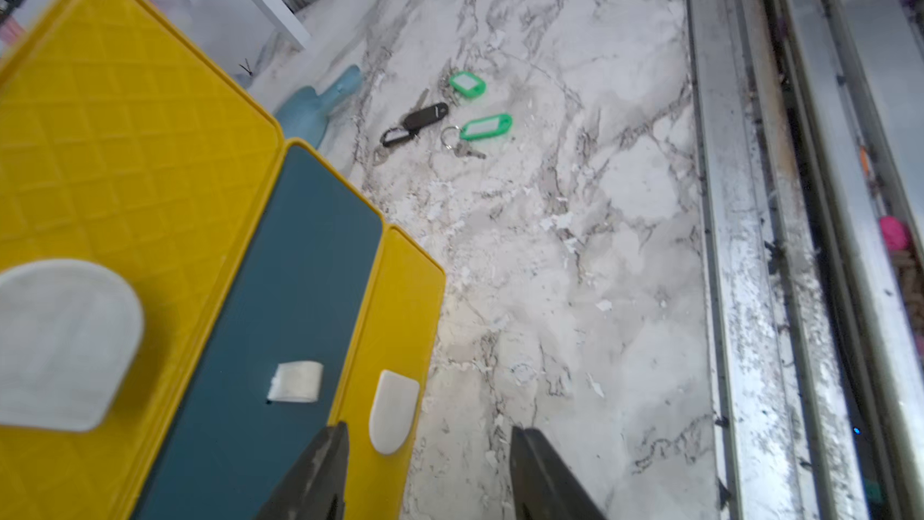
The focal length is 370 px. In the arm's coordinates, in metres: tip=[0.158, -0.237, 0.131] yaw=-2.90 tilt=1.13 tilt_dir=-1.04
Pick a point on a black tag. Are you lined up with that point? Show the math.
Black tag: pixel (423, 117)
Spot straight below the gripper: (552, 465)
Offset right in the image ≈ -0.067 m
Offset up in the image ≈ 0.271 m
Image right, in the arm's axes = (cos(yaw), sin(yaw)) = (cos(-2.90), sin(-2.90)) = (-0.971, -0.239)
Image up, in the arm's axes = (-sin(yaw), cos(yaw)) = (0.239, -0.971)
Move = offset right × image right + offset up × image up = -0.067 × (-0.971, -0.239) + 0.271 × (0.239, -0.971) = (0.130, -0.247) m
New position = tip + move = (0.158, -0.237) + (0.130, -0.247) = (0.288, -0.484) m
Length of the move = √(0.130² + (-0.247)²) = 0.279 m
Lined up (within 0.02 m)? 0.279 ≥ 0.02, so no
